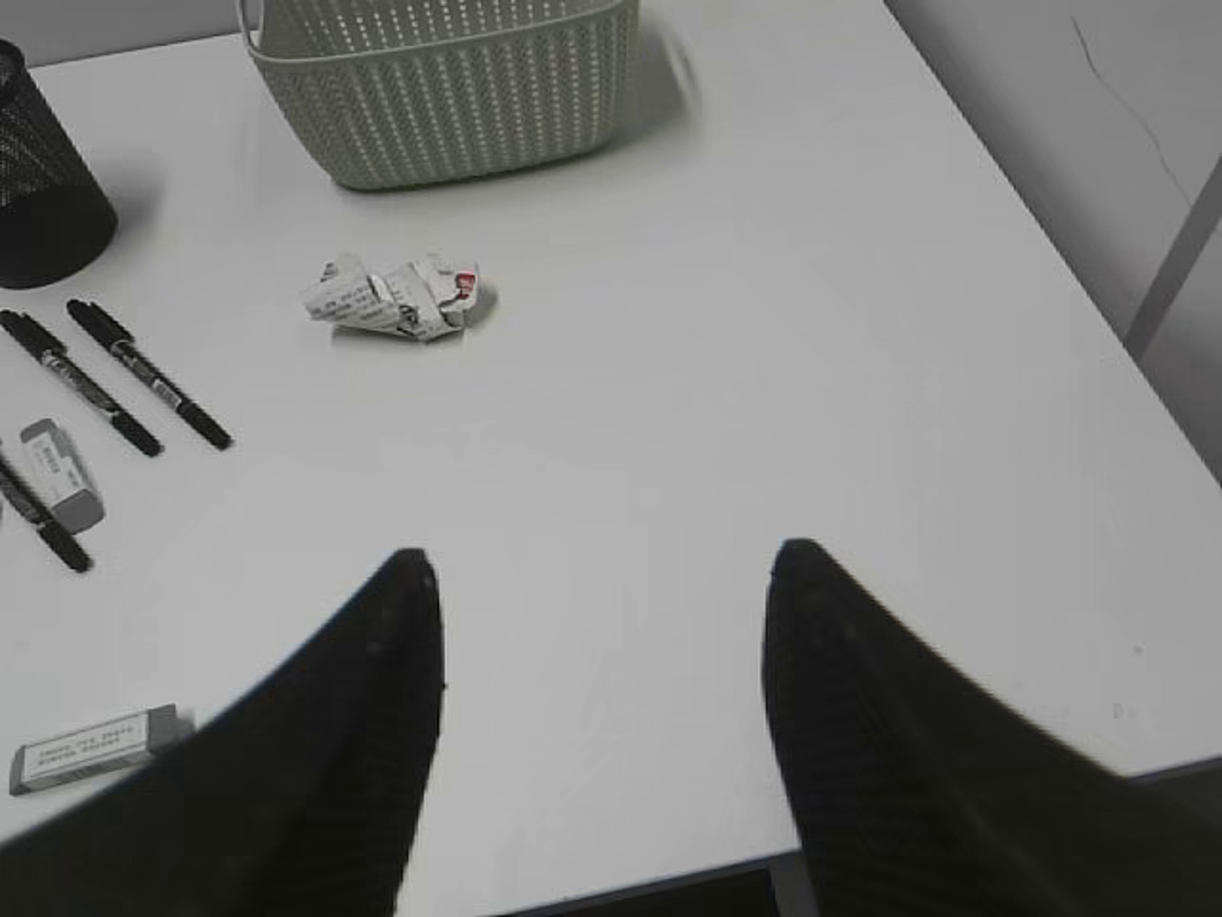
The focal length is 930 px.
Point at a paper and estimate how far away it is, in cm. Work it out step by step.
Location: (396, 297)
Endpoints: (304, 298), (476, 301)
Size in pixels = √((476 - 304)² + (301 - 298)²) = 172 px
True size ≈ 7.7 cm
Distance = focal length × true size / size in pixels = 930 × 7.7 / 172 = 41.6 cm
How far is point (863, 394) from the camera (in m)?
0.40
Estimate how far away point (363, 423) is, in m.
0.42
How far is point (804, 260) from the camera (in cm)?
45.4
